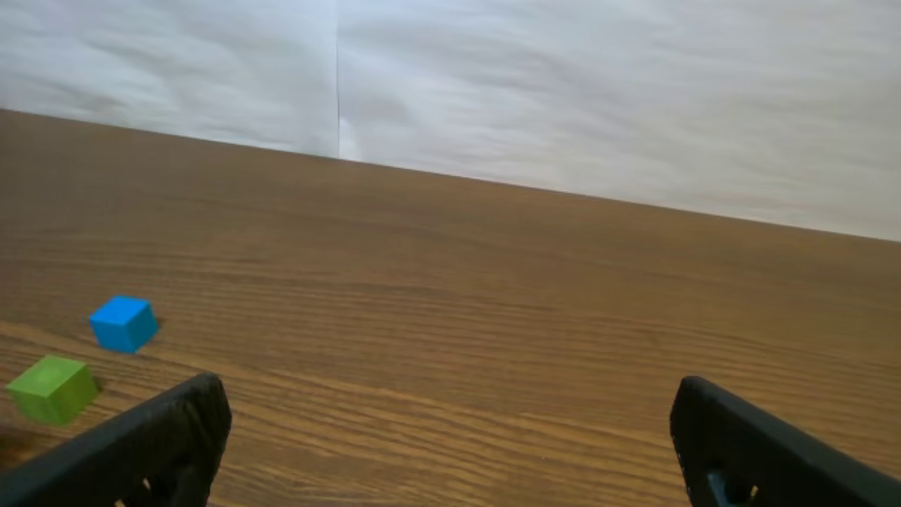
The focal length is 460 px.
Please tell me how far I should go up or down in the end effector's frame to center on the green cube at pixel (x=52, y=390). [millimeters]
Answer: Down 114 mm
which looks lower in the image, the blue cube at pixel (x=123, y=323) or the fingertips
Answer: The fingertips
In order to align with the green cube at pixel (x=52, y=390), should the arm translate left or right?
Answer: Left
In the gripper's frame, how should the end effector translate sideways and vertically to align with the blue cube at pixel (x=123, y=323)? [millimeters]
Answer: Left 224 mm, down 112 mm
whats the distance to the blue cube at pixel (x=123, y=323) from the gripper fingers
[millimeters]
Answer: 305 mm
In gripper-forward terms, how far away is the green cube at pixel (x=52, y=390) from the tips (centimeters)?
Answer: 11.4 cm
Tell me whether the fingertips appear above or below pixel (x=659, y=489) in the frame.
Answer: Above
